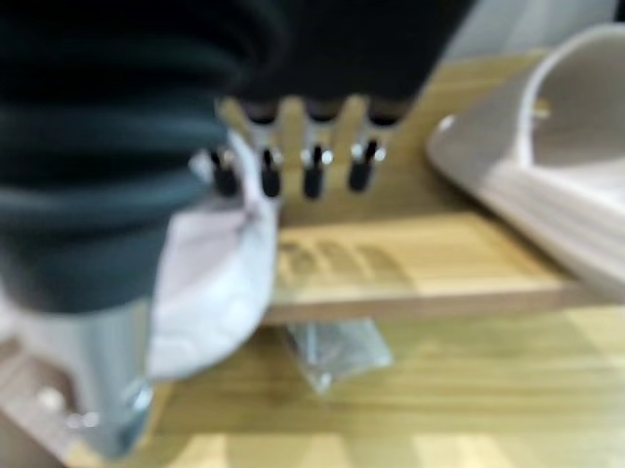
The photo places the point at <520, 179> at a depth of 6.0 in.
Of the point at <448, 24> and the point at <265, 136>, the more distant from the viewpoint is the point at <265, 136>.
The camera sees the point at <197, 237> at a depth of 6.7 in.
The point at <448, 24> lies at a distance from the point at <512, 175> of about 4.7 in.
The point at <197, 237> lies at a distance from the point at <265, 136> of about 2.9 in.
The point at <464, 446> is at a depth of 9.6 in.
